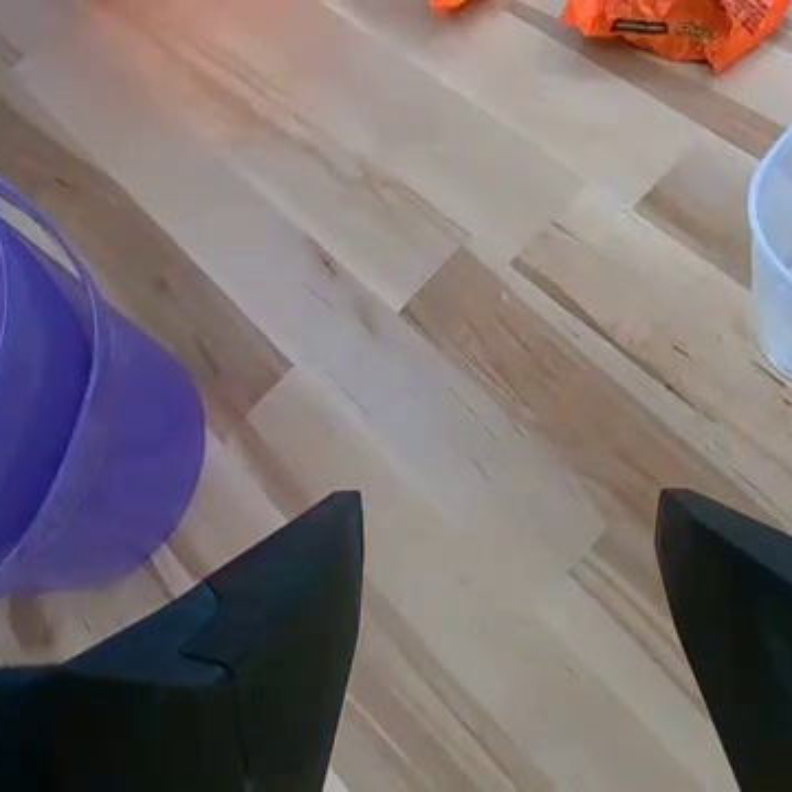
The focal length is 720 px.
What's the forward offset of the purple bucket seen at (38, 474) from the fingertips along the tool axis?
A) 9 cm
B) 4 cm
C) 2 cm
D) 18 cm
A
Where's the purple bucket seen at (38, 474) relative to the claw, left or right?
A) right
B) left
B
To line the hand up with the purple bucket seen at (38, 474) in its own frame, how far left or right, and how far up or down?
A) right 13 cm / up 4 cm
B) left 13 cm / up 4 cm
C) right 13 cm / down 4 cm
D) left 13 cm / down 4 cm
D
